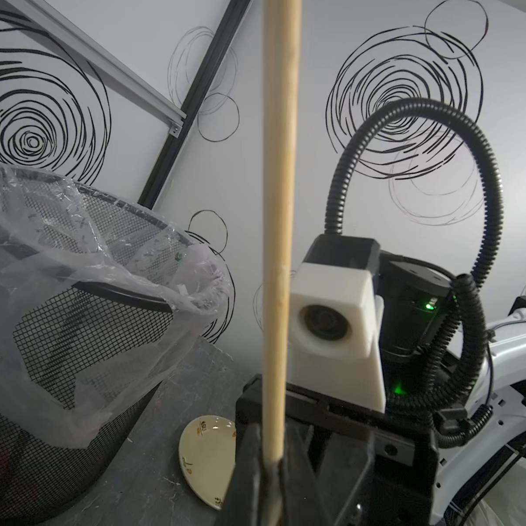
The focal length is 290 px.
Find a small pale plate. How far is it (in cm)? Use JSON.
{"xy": [209, 435], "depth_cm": 49.2}
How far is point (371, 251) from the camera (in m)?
0.125
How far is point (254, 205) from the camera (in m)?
0.757
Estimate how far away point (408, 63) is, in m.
0.650
